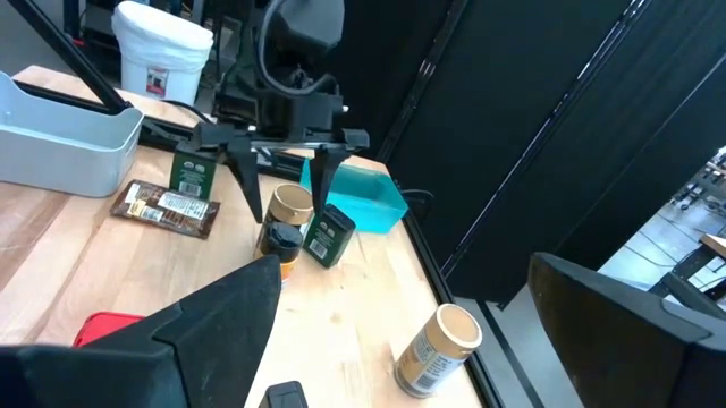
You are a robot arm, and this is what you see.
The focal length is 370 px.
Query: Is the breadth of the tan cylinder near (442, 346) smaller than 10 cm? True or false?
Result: True
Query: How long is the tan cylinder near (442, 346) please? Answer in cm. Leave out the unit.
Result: 12.2
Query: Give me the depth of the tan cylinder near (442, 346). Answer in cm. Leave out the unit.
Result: 39.3
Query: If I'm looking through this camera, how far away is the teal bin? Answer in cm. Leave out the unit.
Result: 75.0
